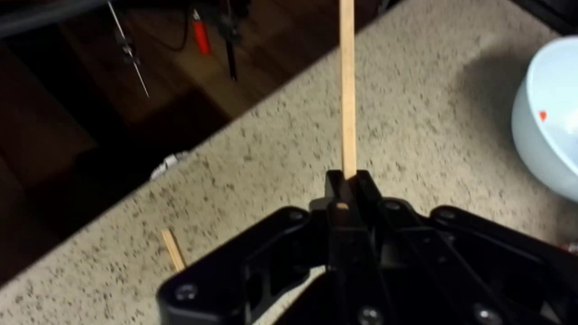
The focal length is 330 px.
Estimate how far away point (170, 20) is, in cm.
149.8
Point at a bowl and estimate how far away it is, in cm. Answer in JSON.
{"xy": [535, 144], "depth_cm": 29.7}
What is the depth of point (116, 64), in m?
1.37
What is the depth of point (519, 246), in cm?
10.2
